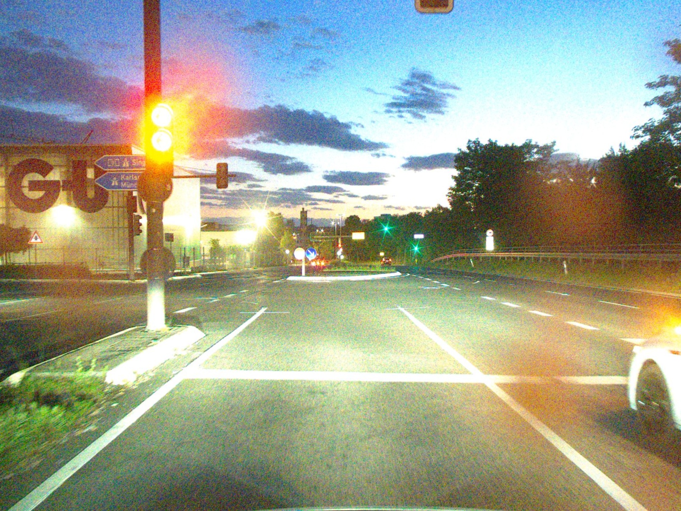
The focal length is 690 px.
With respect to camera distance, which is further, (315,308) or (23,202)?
(23,202)

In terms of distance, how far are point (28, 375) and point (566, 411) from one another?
18.6 feet

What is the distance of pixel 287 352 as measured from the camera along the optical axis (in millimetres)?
10200

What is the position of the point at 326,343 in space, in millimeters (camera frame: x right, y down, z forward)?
(-232, 1385, 11449)

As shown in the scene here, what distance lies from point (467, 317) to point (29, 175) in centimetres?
6080

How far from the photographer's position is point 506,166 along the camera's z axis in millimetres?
64466

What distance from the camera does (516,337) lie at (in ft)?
40.8

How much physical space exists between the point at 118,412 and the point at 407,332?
7.55 m

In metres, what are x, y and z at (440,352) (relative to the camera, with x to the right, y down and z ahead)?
(1.53, 1.41, 10.49)

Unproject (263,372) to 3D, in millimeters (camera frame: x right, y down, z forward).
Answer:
(-956, 1381, 8560)

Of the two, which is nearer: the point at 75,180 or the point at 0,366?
the point at 0,366

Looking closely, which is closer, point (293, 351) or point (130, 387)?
point (130, 387)

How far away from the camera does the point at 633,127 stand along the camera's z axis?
34005 mm

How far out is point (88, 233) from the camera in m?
66.9

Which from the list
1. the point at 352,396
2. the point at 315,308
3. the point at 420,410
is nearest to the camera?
the point at 420,410

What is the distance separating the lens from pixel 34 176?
219ft

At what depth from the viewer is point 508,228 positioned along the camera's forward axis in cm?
7318

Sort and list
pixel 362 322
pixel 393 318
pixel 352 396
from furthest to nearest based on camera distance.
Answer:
pixel 393 318
pixel 362 322
pixel 352 396

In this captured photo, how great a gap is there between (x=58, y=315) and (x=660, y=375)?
15.7 meters

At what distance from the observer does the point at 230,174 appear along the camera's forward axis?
3886 cm

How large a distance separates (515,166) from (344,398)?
6189 cm

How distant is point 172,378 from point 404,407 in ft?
9.67

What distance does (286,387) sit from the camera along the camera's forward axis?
25.2ft
